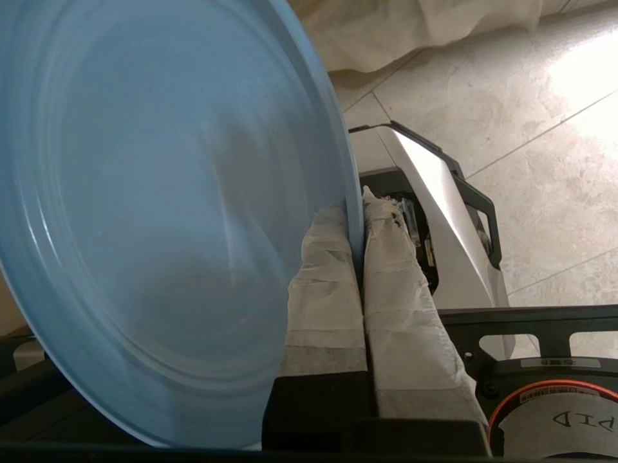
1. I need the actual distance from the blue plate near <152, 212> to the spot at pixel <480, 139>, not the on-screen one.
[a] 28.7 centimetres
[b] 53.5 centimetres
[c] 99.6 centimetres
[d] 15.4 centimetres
[c] 99.6 centimetres
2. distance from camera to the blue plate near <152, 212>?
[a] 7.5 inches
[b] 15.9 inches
[a] 7.5 inches
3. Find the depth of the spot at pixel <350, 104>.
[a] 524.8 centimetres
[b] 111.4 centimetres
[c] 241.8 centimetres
[b] 111.4 centimetres
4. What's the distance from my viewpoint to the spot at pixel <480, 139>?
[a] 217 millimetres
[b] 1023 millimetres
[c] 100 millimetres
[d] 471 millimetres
[b] 1023 millimetres
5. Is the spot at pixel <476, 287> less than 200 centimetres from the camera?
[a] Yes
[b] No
[a] Yes
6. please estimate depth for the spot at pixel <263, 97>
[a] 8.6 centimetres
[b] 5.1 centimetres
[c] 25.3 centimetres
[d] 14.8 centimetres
[d] 14.8 centimetres
